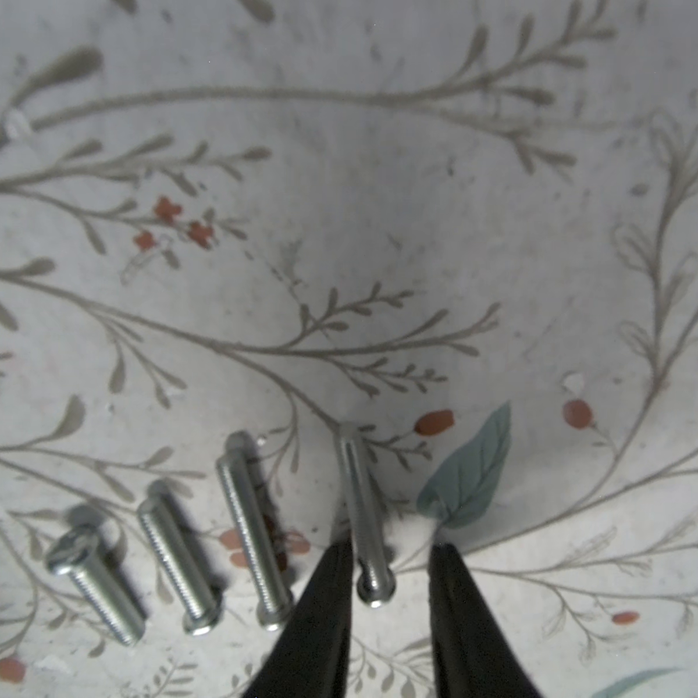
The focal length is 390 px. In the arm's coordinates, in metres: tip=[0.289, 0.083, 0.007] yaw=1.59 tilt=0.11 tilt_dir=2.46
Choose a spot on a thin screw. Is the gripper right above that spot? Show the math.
Thin screw: pixel (378, 580)
Spot straight below the gripper: (397, 565)
Offset right in the picture ≈ -0.004 m
Offset up in the picture ≈ -0.001 m
Picture right, in the arm's axes = (cos(yaw), sin(yaw)) = (cos(1.59), sin(1.59)) = (-0.019, 1.000)
Picture up, in the arm's axes = (-sin(yaw), cos(yaw)) = (-1.000, -0.019)
Move = offset right * picture right + offset up * picture up = -0.004 * (-0.019, 1.000) + (-0.001) * (-1.000, -0.019) = (0.001, -0.004) m
Goal = tip + move = (0.289, 0.083) + (0.001, -0.004) = (0.290, 0.079) m
Length of the move = sqrt(0.001^2 + (-0.004)^2) = 0.004 m
Lined up (within 0.02 m)? 0.004 < 0.02, so yes
